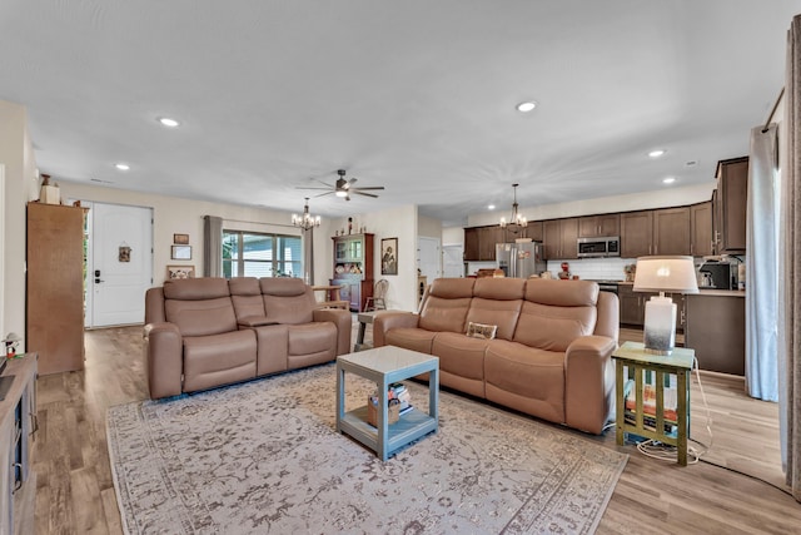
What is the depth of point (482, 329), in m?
3.150
